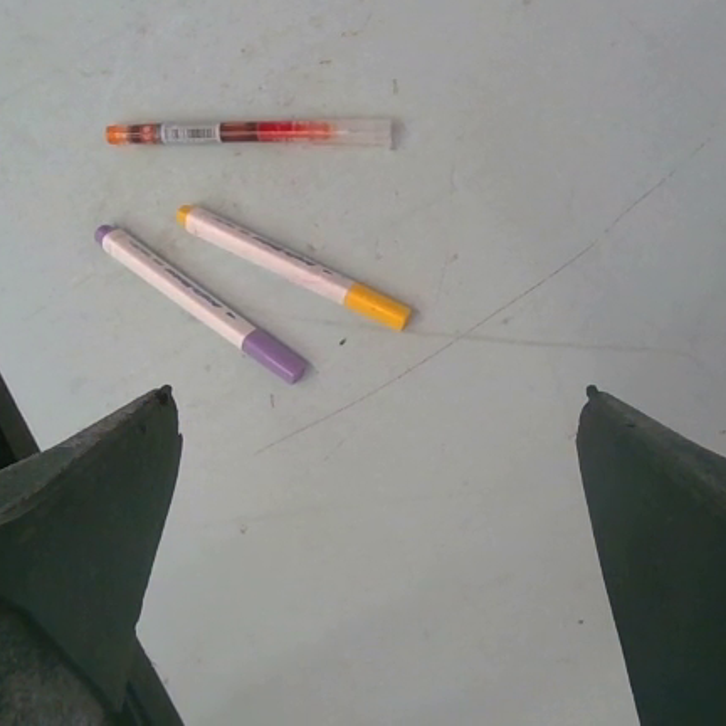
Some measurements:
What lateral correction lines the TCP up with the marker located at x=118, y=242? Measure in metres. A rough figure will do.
Left 0.13 m

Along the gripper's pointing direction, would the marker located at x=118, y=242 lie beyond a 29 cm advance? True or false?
False

